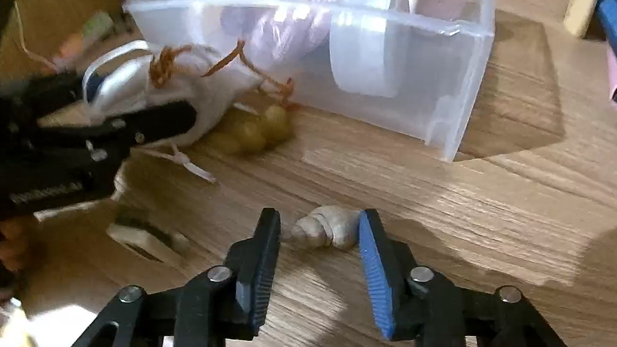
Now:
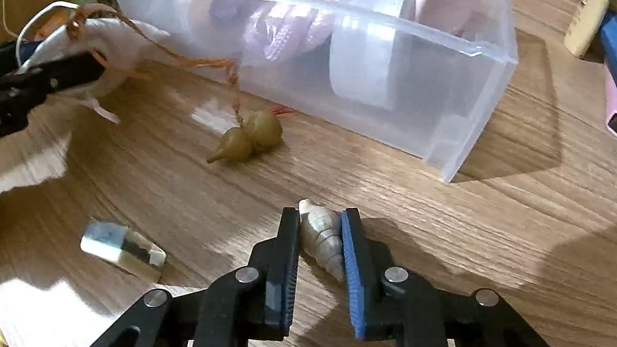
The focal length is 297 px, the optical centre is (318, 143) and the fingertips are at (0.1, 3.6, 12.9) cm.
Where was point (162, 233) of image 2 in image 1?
[184, 221]
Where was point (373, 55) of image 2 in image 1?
[368, 46]
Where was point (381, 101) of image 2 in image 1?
[381, 90]
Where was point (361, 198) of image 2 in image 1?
[365, 178]
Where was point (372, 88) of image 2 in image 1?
[371, 79]
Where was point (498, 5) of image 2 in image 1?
out of view
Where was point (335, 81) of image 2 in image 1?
[338, 75]
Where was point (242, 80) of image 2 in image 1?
[255, 82]
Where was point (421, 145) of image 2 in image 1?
[422, 128]
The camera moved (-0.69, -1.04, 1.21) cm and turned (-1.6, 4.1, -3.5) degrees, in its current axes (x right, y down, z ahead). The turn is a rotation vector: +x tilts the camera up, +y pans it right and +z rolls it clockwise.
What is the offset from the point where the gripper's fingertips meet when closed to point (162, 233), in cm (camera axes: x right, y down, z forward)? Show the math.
Same point in image 1: (184, 221)
Lens distortion: too large to triangulate
Depth ≈ 12.6 cm
Right of the camera ≈ -7.6 cm
Down from the camera ≈ 4.4 cm
From the fingertips = (right, down, depth) - fingertips = (-7.6, 4.4, 12.6) - (0.1, 3.6, 12.9) = (-7.7, 0.8, -0.3) cm
Between the fingers? no
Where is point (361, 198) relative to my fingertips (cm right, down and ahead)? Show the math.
Same point in image 1: (365, 178)
Lens distortion: small
Corrected for the turn = (365, 178) rotated by (1.6, -4.1, 3.5) degrees = (341, 171)
Shift in y = 171 - 198 = -27 px
Pixels from centre = 171 - 143 = 28 px
Depth = (focal length · move down - pixels from centre · move ahead) / shift = (297 · (-1.04) - 28 · 1.21) / (-27) = (-308.88 - 33.88) / (-27) = -342.76 / (-27) = 12.7 cm
Right of the camera = (x - centre x) · depth / focal length = (361 - 318) · 12.7 / 297 = 1.8 cm
Down from the camera = (y - centre y) · depth / focal length = (198 - 143) · 12.7 / 297 = 2.4 cm
From the fingertips = (right, down, depth) - fingertips = (1.8, 2.4, 12.7) - (0.1, 3.6, 12.9) = (1.7, -1.2, -0.2) cm
Between the fingers? maybe
